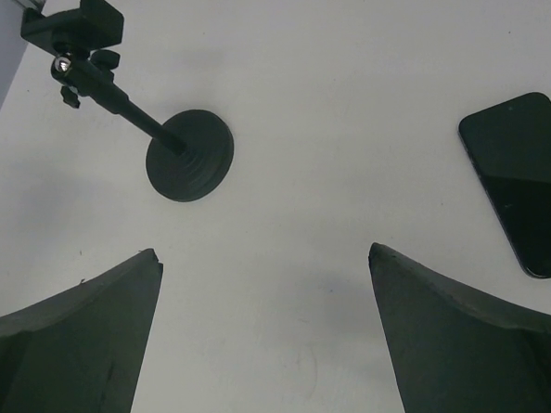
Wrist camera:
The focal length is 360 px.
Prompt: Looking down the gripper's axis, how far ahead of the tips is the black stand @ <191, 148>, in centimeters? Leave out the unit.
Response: 23.4

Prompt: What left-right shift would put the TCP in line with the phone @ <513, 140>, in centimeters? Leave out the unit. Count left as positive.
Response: -20.6

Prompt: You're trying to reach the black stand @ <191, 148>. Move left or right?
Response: left

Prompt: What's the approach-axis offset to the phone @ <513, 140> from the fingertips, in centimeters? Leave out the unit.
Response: 15.5

